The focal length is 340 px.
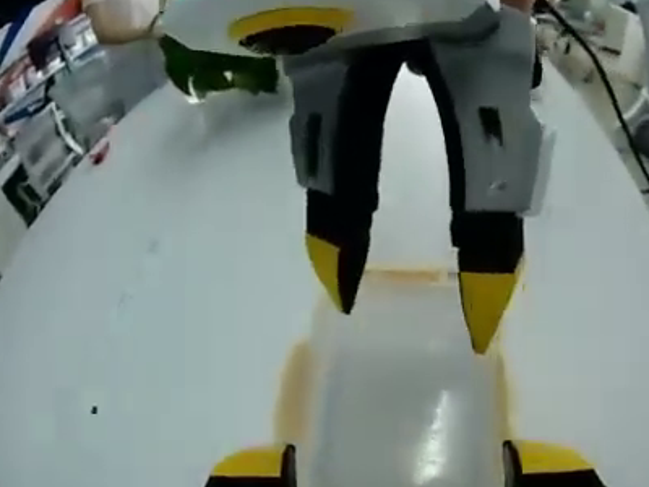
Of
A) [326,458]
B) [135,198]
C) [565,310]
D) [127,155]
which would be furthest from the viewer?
[127,155]

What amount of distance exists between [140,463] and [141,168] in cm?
51.0

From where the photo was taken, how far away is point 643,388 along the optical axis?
0.16 meters

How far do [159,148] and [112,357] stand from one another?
0.44 meters

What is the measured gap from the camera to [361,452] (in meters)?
0.20

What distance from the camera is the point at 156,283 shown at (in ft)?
1.17

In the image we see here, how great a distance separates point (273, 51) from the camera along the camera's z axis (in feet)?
0.26

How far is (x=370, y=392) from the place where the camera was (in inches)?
8.96

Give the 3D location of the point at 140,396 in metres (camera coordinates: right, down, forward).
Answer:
(-0.181, 0.132, 0.267)

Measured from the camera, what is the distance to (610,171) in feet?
1.06

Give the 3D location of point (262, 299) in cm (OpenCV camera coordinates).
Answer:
(-5.7, 4.9, 30.6)

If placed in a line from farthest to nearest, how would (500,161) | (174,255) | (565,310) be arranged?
(174,255), (565,310), (500,161)

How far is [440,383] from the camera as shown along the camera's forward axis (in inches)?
8.60

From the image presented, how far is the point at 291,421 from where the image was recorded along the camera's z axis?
0.741ft

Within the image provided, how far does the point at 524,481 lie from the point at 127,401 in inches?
13.01

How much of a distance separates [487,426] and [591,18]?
349.2 cm

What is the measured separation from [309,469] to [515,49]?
25.2 centimetres

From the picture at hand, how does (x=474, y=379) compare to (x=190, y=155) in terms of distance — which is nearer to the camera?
(x=474, y=379)

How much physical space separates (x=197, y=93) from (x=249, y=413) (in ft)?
2.32

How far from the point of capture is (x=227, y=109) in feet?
2.11

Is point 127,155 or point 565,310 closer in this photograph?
point 565,310

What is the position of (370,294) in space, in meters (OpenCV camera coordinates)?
(0.038, 0.042, 0.283)

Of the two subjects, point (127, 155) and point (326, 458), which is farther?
point (127, 155)
